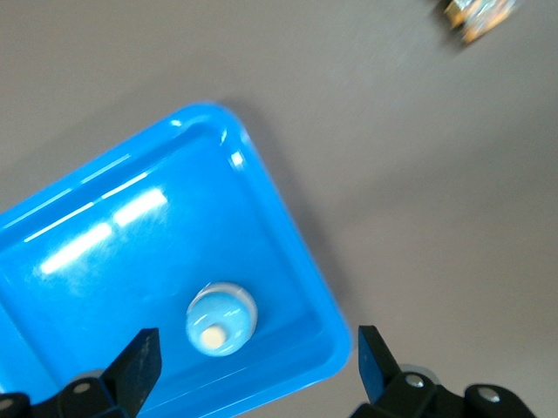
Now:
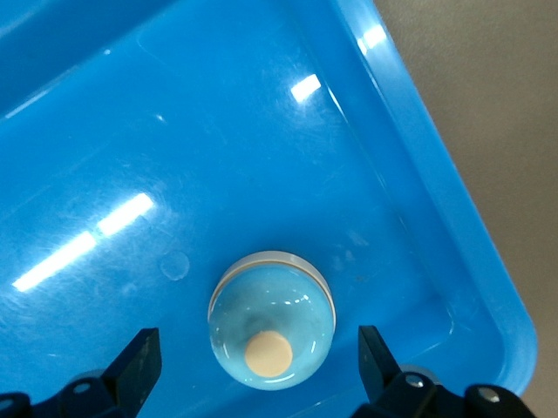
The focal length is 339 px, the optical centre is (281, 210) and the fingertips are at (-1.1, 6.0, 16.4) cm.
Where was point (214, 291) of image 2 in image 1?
[192, 301]
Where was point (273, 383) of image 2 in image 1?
[216, 353]
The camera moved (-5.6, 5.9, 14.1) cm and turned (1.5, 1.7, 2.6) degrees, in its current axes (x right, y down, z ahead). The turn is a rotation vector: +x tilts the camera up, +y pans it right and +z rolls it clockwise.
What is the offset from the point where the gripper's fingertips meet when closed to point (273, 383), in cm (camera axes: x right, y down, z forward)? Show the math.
In image 1: (216, 353)
Lens distortion: small
Corrected for the turn = (216, 353) rotated by (-1.5, -1.7, -2.6) degrees = (212, 368)
Parallax in x = 212 - 273 = -61 px
Pixels from centre = 212 - 281 = -69 px
Depth = (focal length * move right - pixels from centre * move ahead) / parallax = (339 * (-5.6) - (-69) * 14.1) / (-61) = (-1898.4 - (-972.9)) / (-61) = -925.5 / (-61) = 15.2 cm
Right of the camera ≈ -0.3 cm
Down from the camera ≈ 7.9 cm
From the fingertips = (right, down, depth) - fingertips = (-0.3, 7.9, 15.2) - (-1.1, 6.0, 16.4) = (0.8, 1.9, -1.2) cm
Between the fingers? maybe
